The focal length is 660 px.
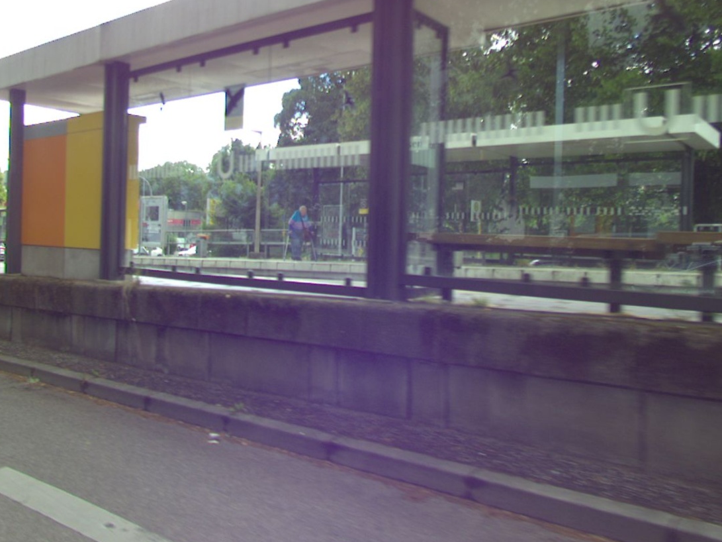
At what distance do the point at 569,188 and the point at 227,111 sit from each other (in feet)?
10.0

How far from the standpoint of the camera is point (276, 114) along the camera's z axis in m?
41.6

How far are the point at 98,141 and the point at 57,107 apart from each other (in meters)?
2.82

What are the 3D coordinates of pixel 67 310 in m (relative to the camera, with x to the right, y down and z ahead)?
(-3.26, 0.43, 7.06)

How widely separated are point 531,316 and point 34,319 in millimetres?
6174

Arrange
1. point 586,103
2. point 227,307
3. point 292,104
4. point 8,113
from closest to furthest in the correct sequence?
point 586,103, point 227,307, point 8,113, point 292,104

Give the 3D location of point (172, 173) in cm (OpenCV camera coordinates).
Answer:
(-186, -93, 631)

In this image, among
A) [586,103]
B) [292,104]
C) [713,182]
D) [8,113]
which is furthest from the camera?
[292,104]

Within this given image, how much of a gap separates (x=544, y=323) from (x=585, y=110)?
4.25 ft

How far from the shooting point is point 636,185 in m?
26.5

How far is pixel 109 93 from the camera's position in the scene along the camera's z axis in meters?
8.35

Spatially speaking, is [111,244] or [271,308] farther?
[111,244]

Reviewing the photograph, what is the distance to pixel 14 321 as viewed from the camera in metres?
8.01

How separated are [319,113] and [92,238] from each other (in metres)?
32.4

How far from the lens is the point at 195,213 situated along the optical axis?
645cm

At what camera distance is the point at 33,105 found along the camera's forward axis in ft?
30.0

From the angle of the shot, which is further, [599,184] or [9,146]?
[9,146]

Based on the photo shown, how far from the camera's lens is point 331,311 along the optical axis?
16.1 ft

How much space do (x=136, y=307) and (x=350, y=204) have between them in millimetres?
30732

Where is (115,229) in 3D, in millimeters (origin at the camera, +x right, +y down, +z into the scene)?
(-2661, -428, 6902)

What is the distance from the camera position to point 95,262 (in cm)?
725

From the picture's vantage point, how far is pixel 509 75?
444 cm

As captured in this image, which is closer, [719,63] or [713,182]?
[719,63]
